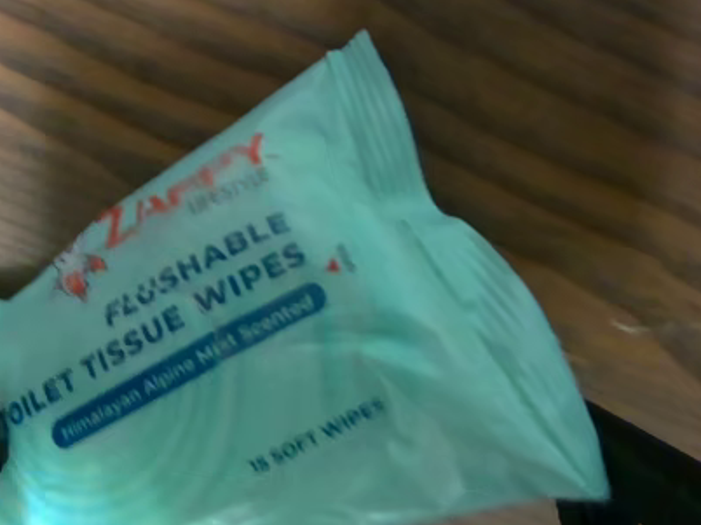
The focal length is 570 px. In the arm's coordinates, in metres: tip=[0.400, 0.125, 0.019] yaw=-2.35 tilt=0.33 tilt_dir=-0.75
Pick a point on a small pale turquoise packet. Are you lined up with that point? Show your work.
Small pale turquoise packet: pixel (271, 368)
Spot straight below the gripper: (267, 428)
Error right in the image ≈ 0.001 m
Error up in the image ≈ 0.013 m
Image right, in the arm's axes = (cos(yaw), sin(yaw)) = (cos(-2.35), sin(-2.35)) = (-0.703, -0.711)
Image up, in the arm's axes = (-sin(yaw), cos(yaw)) = (0.711, -0.703)
Move = error right × image right + error up × image up = 0.001 × (-0.703, -0.711) + 0.013 × (0.711, -0.703) = (0.009, -0.010) m
New position = tip + move = (0.400, 0.125) + (0.009, -0.010) = (0.409, 0.115) m
Distance to move = √(0.009² + (-0.010)²) = 0.013 m
Lined up (within 0.02 m)? 0.013 < 0.02, so yes
